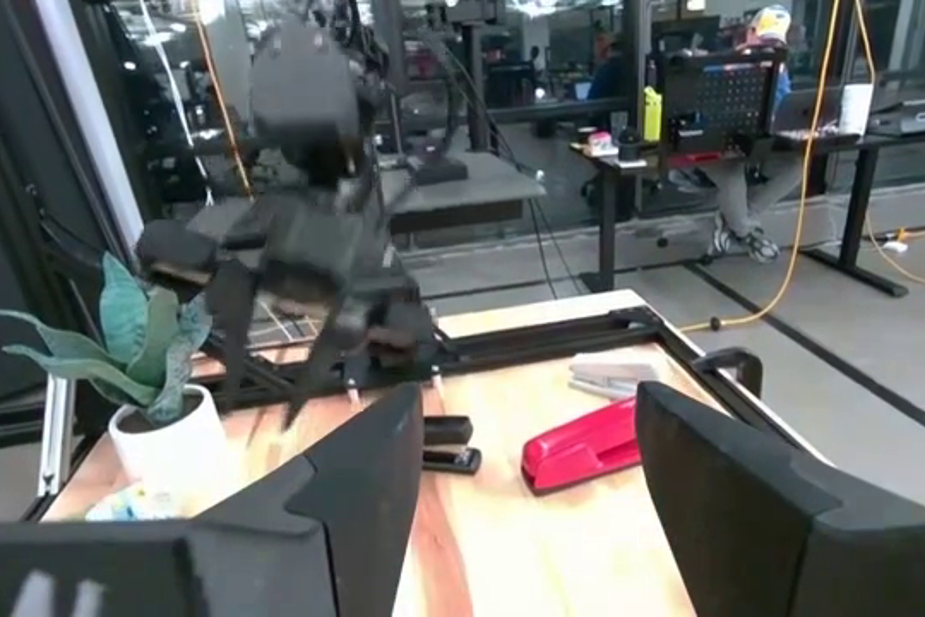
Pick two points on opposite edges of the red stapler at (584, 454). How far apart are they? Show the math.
Actual span ≈ 5.4 cm
Edges: (573, 421), (592, 477)
Apparent span = √((592 − 573)² + (477 − 421)²) = 59 px
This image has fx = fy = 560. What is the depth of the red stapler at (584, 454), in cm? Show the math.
Depth = focal length × actual span / apparent span = 560 × 5.4 / 59 = 51.3 cm
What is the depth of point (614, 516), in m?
0.485
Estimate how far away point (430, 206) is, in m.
1.043
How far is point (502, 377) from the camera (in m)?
0.710
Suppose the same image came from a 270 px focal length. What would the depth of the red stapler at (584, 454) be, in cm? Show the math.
Depth = focal length × actual span / apparent span = 270 × 5.4 / 59 = 24.7 cm
